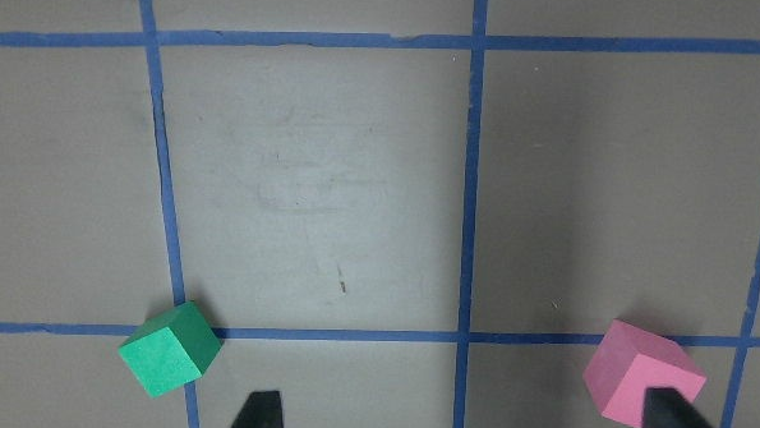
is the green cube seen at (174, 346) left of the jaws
Yes
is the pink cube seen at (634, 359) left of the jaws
No
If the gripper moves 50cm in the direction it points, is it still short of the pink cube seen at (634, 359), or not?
No
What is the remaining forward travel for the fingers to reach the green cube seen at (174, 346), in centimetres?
Estimated 27.8cm.
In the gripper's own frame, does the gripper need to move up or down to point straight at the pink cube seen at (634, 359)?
Move down.
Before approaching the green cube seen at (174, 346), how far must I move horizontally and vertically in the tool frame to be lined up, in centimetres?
You'd move 20.4cm left and 9.1cm down.
